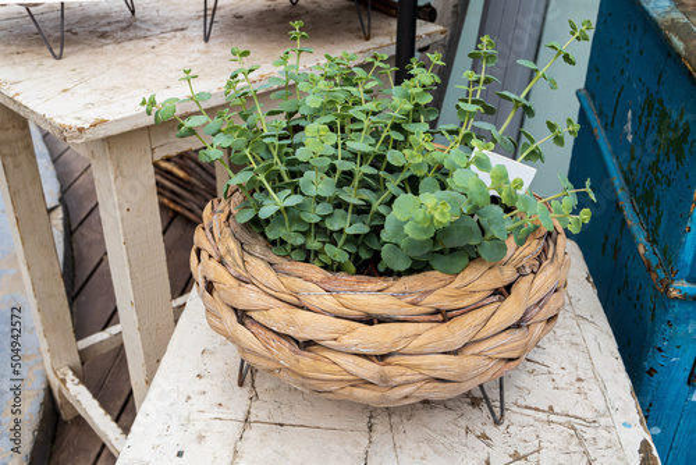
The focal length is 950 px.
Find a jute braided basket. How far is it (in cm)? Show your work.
Pixel: (377, 316)
Opposite edges: (205, 302), (550, 327)
Span in the image = √((550 - 205)² + (327 - 302)²) = 346 px
Physical span ≈ 26.9 cm
Distance from the camera = focal length × physical span / span in the image = 950 × 26.9 / 346 = 73.9 cm
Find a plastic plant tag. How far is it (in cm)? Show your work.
Pixel: (511, 169)
Opposite edges: (472, 166), (533, 176)
Span in the image = √((533 - 472)² + (176 - 166)²) = 62 px
Physical span ≈ 5.4 cm
Distance from the camera = focal length × physical span / span in the image = 950 × 5.4 / 62 = 82.7 cm
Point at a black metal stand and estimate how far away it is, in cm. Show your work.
Pixel: (482, 389)
Opposite edges: (240, 372), (504, 403)
Span in the image = √((504 - 240)² + (403 - 372)²) = 266 px
Physical span ≈ 24.4 cm
Distance from the camera = focal length × physical span / span in the image = 950 × 24.4 / 266 = 87.1 cm
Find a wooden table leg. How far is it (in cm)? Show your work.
Pixel: (134, 249)
Opposite edges: (120, 135), (142, 400)
Span in the image = √((142 - 120)² + (400 - 135)²) = 266 px
Physical span ≈ 29.9 cm
Distance from the camera = focal length × physical span / span in the image = 950 × 29.9 / 266 = 106.8 cm
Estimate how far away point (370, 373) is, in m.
0.723
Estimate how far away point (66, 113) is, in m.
0.973
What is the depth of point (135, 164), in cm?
102.1
